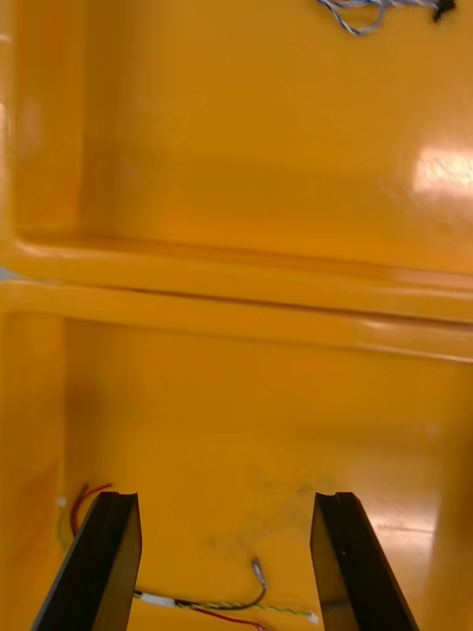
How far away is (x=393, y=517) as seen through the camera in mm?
264

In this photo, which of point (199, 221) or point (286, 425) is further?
point (286, 425)

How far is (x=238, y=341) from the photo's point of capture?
240 mm

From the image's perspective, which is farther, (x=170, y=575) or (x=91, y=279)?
(x=170, y=575)

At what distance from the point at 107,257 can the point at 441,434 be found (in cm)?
23.4

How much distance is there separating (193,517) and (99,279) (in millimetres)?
182

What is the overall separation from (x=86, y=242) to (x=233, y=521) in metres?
0.204

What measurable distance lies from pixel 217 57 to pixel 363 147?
94 mm

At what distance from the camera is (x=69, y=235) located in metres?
0.215

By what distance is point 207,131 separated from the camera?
217mm

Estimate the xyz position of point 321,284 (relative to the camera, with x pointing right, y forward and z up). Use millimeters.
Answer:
(41, 170, 13)

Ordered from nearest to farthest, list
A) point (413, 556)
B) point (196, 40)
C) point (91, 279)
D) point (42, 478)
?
point (91, 279) → point (196, 40) → point (42, 478) → point (413, 556)

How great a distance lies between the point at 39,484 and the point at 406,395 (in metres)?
0.234

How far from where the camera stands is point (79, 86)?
21.1 centimetres

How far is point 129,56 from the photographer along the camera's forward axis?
0.210 metres

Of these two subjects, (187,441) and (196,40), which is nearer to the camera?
(196,40)

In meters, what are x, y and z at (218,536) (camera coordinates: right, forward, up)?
(-0.007, 0.265, -0.152)

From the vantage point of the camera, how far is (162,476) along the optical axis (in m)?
0.257

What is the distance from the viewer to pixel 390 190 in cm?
22.3

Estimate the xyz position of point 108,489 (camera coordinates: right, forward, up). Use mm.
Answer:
(-80, 259, -117)

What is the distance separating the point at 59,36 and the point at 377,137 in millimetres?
174

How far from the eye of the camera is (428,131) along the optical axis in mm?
217

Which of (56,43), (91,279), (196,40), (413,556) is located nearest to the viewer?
(91,279)
